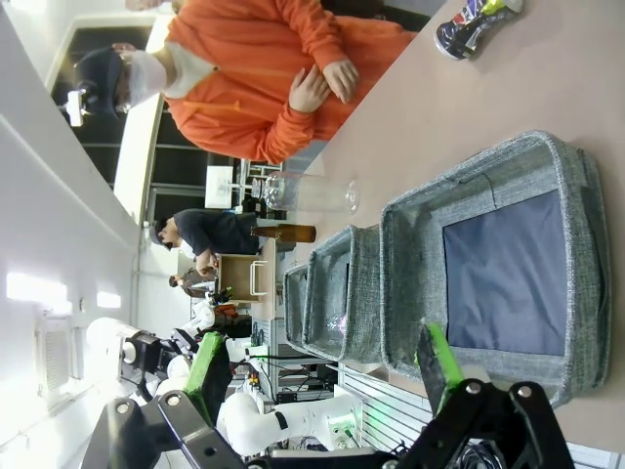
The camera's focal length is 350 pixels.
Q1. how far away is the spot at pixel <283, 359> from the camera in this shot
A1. 239.1 centimetres

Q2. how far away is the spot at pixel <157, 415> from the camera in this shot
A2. 9.3 centimetres

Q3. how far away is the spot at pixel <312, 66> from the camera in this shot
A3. 81.7 centimetres

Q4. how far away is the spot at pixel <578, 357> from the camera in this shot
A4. 20.5 centimetres

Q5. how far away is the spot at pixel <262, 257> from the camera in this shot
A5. 281.0 centimetres

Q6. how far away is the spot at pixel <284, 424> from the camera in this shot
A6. 95.7 centimetres

